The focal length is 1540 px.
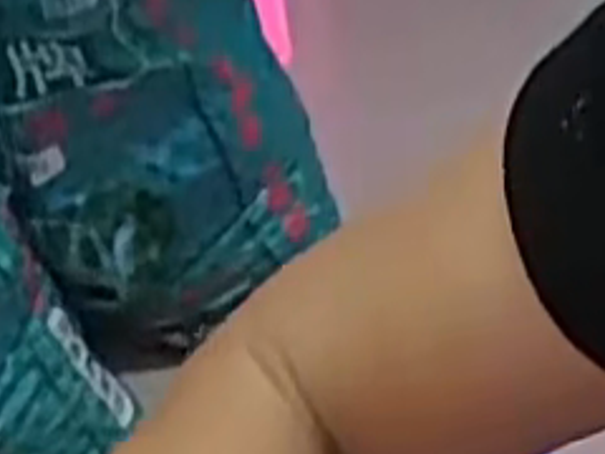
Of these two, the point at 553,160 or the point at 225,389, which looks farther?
the point at 225,389

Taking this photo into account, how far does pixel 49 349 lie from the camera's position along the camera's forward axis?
4.271 ft

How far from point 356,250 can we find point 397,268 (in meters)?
0.011

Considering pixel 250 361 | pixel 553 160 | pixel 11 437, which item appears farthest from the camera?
pixel 11 437

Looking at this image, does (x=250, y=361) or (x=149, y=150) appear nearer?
(x=250, y=361)

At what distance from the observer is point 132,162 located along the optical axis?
1.316 metres

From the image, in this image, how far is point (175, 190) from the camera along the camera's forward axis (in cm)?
135.7

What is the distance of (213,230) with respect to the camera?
138.8 cm

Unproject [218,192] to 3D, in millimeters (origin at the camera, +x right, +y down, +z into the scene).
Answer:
(-77, -31, 1395)

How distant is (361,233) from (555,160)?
0.065m

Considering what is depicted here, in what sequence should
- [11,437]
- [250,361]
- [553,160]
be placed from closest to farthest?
[553,160], [250,361], [11,437]

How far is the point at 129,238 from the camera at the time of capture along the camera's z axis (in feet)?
4.451

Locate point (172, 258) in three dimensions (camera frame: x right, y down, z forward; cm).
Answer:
(-11.7, 2.9, 138.8)

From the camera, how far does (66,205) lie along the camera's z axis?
1301 mm

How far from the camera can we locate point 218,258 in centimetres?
141.8

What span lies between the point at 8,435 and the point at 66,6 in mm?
353

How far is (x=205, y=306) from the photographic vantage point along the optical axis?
1455 millimetres

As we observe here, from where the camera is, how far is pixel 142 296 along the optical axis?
1413mm

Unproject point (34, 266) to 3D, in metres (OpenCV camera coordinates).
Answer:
(-0.229, 0.033, 1.314)

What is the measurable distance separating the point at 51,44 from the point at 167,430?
0.849 meters

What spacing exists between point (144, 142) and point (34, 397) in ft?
0.769

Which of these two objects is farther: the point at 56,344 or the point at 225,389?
the point at 56,344

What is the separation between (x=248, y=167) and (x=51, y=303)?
0.223 metres
